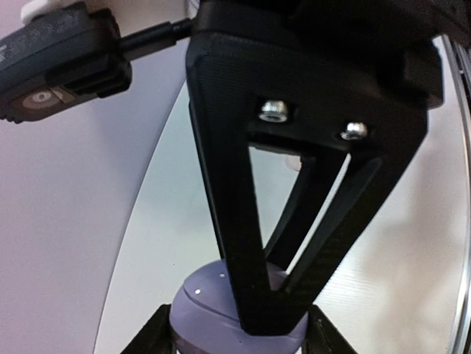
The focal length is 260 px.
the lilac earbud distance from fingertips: 2.1 centimetres
